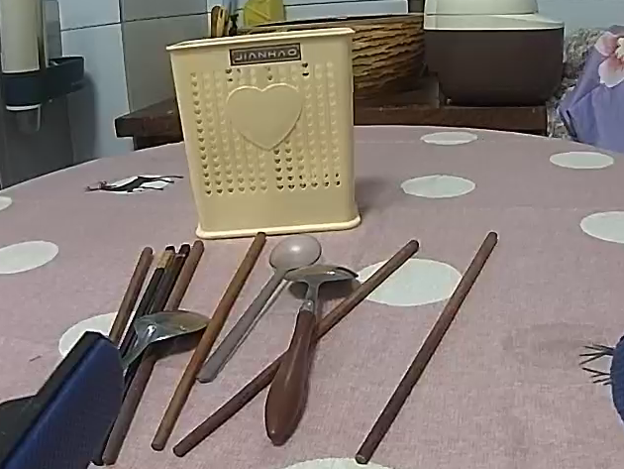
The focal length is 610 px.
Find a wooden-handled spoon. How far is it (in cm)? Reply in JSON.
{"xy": [299, 354], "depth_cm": 29.1}
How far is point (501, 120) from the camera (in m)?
0.97
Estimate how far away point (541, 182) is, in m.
0.57
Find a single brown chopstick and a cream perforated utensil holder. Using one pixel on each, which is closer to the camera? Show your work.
Single brown chopstick: at (429, 344), depth ≈ 31.1 cm
Cream perforated utensil holder: at (274, 140), depth ≈ 46.3 cm
Comparison: 31.1 < 46.3
Closer: single brown chopstick
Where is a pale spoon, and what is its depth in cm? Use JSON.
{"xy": [293, 255], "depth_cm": 41.5}
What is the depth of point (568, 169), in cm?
61.1
